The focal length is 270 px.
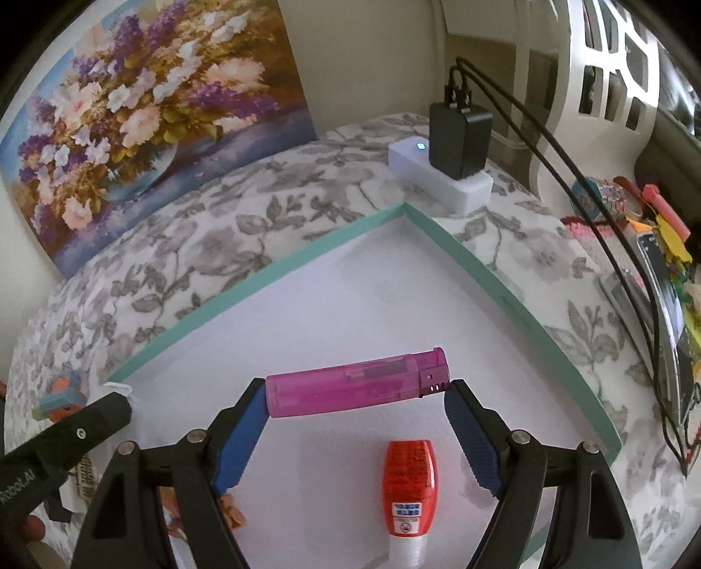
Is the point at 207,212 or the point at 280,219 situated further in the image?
the point at 207,212

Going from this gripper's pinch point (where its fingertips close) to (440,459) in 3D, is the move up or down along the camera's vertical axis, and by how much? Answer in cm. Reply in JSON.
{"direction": "down", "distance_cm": 4.6}

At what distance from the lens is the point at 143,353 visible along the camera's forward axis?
0.524ft

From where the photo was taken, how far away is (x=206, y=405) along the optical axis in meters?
0.158

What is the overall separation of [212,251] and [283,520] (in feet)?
0.799

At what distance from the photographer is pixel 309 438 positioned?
0.141 meters

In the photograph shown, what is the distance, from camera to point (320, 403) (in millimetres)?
105

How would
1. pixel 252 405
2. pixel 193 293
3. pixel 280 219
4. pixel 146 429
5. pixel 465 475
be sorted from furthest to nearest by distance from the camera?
1. pixel 280 219
2. pixel 193 293
3. pixel 146 429
4. pixel 465 475
5. pixel 252 405

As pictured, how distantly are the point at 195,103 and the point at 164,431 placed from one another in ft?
1.295

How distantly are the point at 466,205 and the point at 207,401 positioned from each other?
262mm

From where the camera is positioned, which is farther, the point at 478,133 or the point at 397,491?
the point at 478,133

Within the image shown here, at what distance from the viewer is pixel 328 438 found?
0.141 meters

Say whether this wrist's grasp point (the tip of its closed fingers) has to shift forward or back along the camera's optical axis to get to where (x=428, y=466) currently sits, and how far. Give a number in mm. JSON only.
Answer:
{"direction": "back", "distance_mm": 20}

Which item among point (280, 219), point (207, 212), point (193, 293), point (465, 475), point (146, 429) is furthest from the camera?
point (207, 212)

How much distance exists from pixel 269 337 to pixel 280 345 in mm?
11

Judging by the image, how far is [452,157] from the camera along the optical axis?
7.54 inches

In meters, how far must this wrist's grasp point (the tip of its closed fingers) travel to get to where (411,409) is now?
0.040

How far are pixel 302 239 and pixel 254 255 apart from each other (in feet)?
0.152

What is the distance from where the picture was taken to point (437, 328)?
6.54 inches

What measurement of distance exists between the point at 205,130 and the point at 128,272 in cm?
22.3

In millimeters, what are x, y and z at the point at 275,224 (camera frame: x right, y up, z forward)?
(-77, 82, 246)

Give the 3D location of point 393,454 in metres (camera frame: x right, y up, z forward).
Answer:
(0.019, -0.071, 0.117)

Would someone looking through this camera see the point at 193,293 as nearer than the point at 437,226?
No

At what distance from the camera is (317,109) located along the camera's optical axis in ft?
1.193

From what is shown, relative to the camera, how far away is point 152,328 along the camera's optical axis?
0.204 meters

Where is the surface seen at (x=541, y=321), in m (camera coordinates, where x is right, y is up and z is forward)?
(0.134, -0.009, 0.160)

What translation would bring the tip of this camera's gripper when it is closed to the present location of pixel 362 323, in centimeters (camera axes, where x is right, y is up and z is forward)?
(0.3, 2.7, 4.6)
